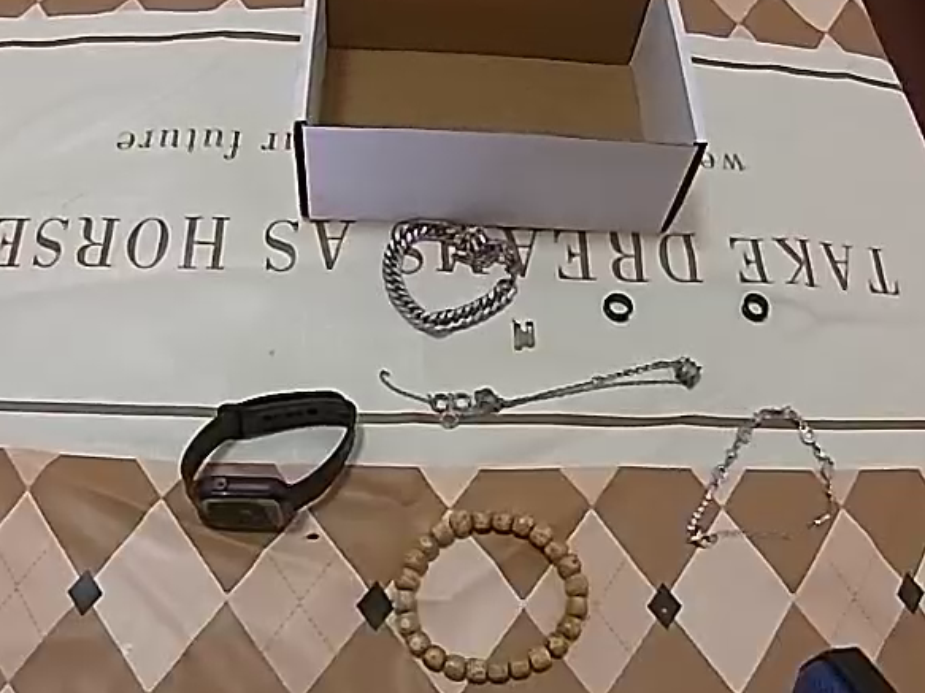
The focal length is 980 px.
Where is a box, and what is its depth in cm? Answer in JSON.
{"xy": [459, 89], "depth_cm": 50.5}
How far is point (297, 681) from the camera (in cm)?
37.3
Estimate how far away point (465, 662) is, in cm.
37.8
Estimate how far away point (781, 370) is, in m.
0.439
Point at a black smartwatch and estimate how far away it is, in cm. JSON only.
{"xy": [257, 505], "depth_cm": 38.3}
